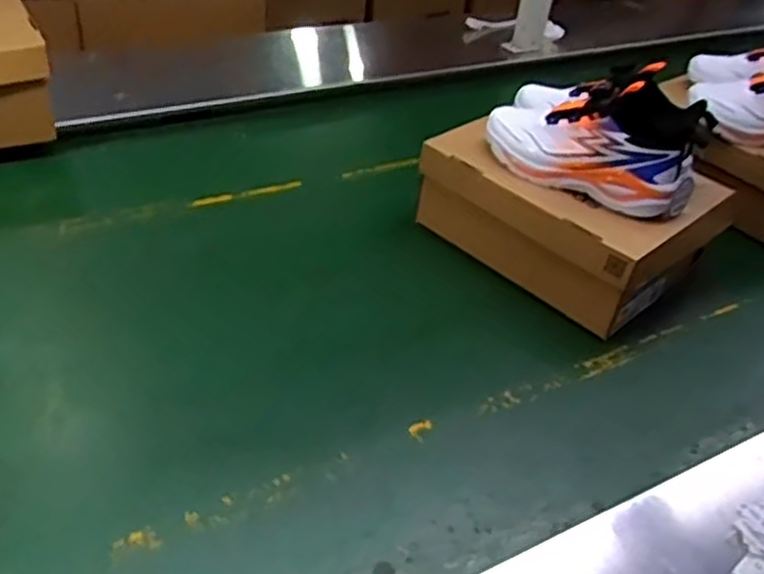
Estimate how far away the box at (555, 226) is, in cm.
96.4
